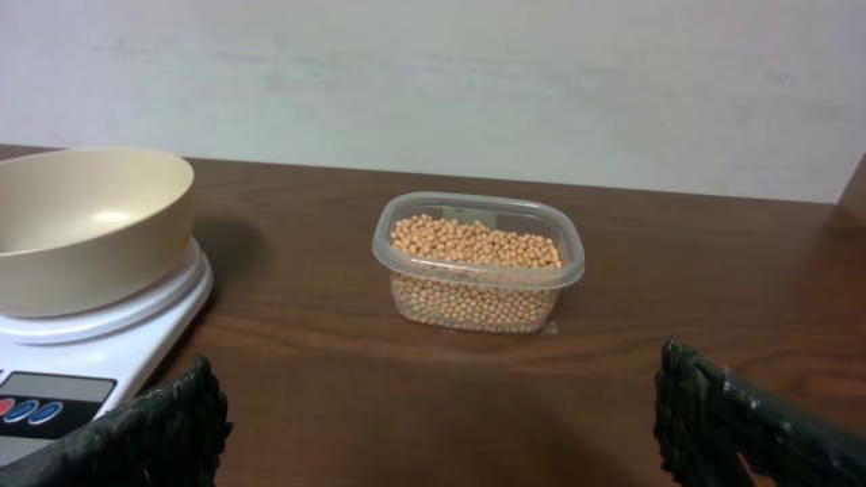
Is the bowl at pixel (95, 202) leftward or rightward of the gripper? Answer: For the bowl at pixel (95, 202), it's left.
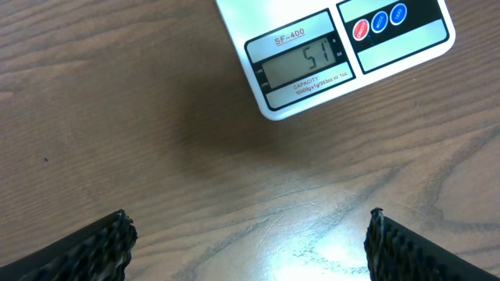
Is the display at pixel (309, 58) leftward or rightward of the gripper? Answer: For the display at pixel (309, 58), it's right.
